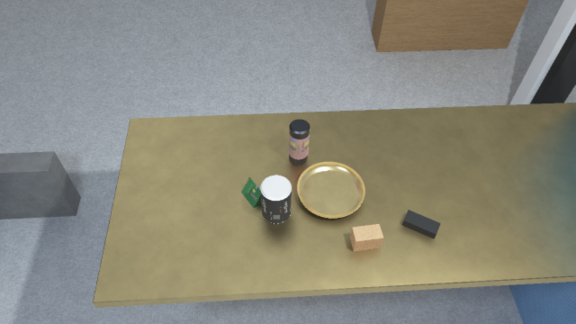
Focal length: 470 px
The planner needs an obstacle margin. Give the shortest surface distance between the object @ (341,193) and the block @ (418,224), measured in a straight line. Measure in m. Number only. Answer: 0.110
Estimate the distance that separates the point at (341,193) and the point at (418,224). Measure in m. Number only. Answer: 0.210
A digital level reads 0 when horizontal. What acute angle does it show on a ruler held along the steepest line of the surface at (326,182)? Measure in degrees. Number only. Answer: 0
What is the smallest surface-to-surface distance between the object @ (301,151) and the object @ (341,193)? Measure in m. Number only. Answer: 0.028
